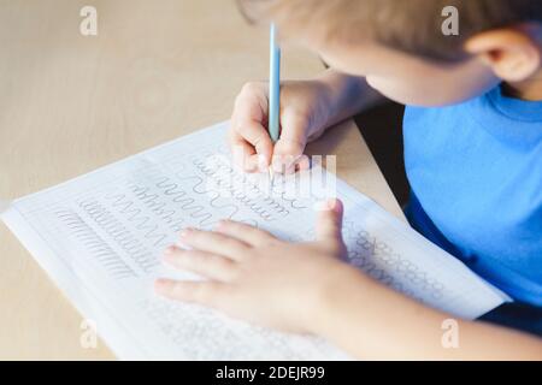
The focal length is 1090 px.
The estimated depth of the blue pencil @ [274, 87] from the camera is 87 cm.
